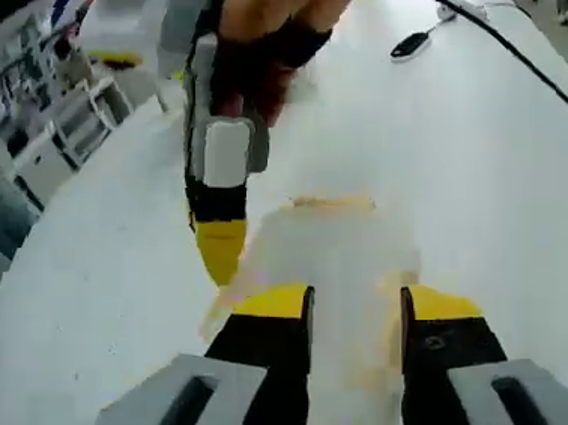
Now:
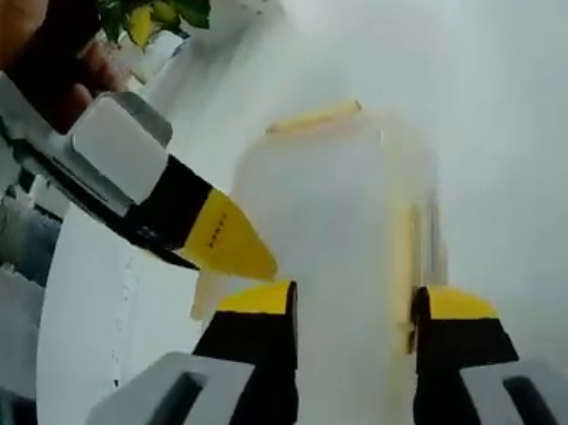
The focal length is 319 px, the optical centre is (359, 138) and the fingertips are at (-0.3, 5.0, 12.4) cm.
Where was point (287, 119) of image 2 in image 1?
[311, 197]
